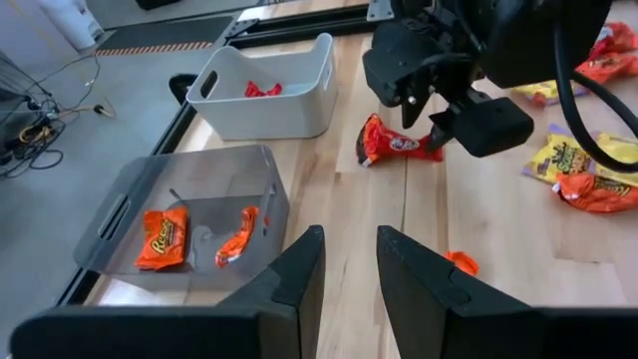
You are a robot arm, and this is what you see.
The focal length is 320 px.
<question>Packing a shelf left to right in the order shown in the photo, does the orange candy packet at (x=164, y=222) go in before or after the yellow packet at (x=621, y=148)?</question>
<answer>before</answer>
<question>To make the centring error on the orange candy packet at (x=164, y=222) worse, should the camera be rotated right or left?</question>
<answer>right</answer>
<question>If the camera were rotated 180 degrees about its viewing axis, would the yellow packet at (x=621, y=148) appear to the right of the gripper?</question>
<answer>no</answer>
